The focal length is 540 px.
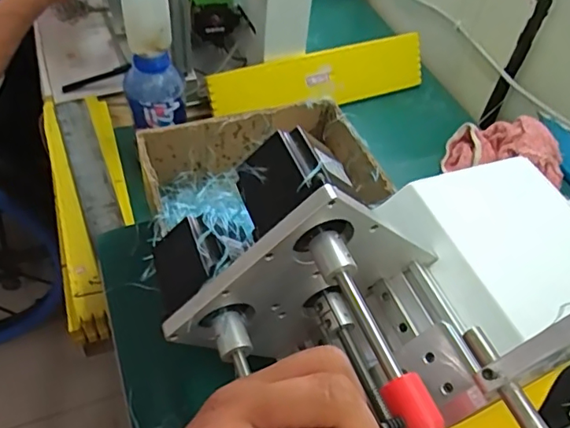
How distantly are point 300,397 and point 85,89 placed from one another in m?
0.703

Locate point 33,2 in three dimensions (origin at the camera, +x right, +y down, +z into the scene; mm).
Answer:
(-370, -311, 788)

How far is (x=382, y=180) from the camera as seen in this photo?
0.462 metres

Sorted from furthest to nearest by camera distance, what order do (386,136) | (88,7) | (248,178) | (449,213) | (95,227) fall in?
(88,7)
(386,136)
(95,227)
(449,213)
(248,178)

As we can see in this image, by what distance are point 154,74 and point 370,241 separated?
384 mm

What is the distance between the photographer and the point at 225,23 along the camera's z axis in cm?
79.9

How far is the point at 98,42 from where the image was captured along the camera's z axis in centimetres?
89.6

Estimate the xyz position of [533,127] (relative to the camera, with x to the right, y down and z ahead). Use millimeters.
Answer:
(277, -97, 598)

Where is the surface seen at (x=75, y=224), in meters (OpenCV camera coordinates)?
(-0.229, 0.012, 0.588)

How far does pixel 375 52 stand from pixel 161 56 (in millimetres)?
358

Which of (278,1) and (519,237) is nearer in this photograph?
(519,237)

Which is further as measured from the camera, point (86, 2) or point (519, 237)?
point (86, 2)

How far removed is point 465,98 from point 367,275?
1.882ft

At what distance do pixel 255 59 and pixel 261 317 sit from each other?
0.551 meters

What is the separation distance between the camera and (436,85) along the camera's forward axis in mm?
892

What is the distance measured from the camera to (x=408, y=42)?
84.2 cm

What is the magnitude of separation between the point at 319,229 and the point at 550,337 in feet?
0.414

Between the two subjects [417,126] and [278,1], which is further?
[417,126]

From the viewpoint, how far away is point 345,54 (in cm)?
80.0

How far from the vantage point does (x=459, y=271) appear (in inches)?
14.52

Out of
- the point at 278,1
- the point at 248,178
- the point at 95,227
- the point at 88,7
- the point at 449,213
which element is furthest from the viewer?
the point at 88,7

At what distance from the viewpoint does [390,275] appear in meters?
0.375

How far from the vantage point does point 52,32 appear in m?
0.912
